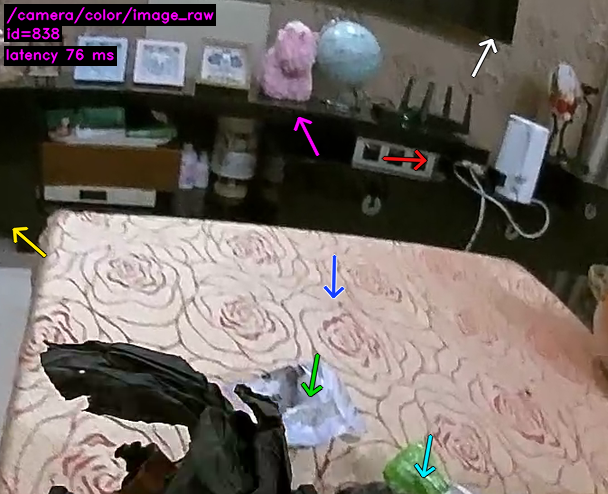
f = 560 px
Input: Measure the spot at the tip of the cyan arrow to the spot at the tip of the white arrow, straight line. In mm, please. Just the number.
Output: 1953
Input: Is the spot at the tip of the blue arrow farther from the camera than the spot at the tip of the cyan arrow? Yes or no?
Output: Yes
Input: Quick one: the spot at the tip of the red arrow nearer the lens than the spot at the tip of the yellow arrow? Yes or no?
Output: No
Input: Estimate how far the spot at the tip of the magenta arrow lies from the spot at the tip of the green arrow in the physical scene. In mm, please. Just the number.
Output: 1133
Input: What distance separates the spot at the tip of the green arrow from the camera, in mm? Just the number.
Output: 337
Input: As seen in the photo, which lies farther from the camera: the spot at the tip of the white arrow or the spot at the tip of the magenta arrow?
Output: spot at the tip of the white arrow
